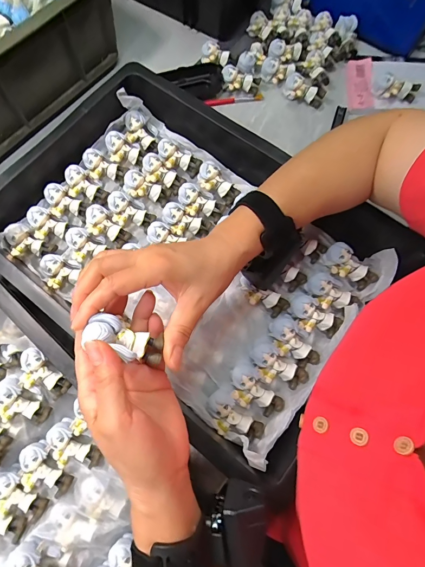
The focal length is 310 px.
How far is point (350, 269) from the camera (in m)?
0.36
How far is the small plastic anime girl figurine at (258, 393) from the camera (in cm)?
33.2
